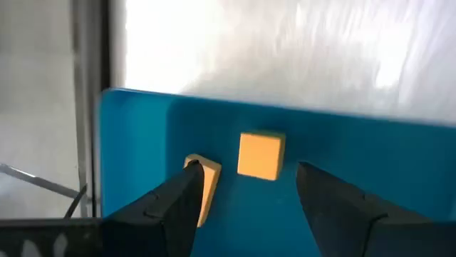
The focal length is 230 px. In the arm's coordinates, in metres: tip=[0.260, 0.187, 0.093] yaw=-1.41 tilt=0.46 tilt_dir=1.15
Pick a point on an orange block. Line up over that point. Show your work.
Orange block: pixel (211, 167)
Where the gripper would land: (278, 148)
Error right in the picture ≈ -0.068 m
Error up in the picture ≈ -0.027 m
Picture right, in the arm's axes = (cos(yaw), sin(yaw)) = (cos(-1.41), sin(-1.41)) = (0.160, -0.987)
Picture up, in the arm's axes = (-sin(yaw), cos(yaw)) = (0.987, 0.160)
Move = error right · picture right + error up · picture up = -0.068 · (0.160, -0.987) + (-0.027) · (0.987, 0.160) = (-0.038, 0.063) m
Goal = tip + move = (0.260, 0.187) + (-0.038, 0.063) = (0.222, 0.250) m
Distance to move = √((-0.038)² + 0.063²) = 0.074 m
Lined up to begin with (within 0.02 m)? 0.074 ≥ 0.02, so no
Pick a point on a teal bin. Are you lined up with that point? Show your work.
Teal bin: pixel (390, 156)
Where the gripper would land: (278, 148)
Error right in the picture ≈ 0.081 m
Error up in the picture ≈ -0.010 m
Picture right, in the arm's axes = (cos(yaw), sin(yaw)) = (cos(-1.41), sin(-1.41)) = (0.160, -0.987)
Picture up, in the arm's axes = (-sin(yaw), cos(yaw)) = (0.987, 0.160)
Move = error right · picture right + error up · picture up = 0.081 · (0.160, -0.987) + (-0.010) · (0.987, 0.160) = (0.003, -0.082) m
Goal = tip + move = (0.260, 0.187) + (0.003, -0.082) = (0.263, 0.105) m
Distance to move = √(0.003² + (-0.082)²) = 0.082 m
Lined up (within 0.02 m)? 0.082 ≥ 0.02, so no
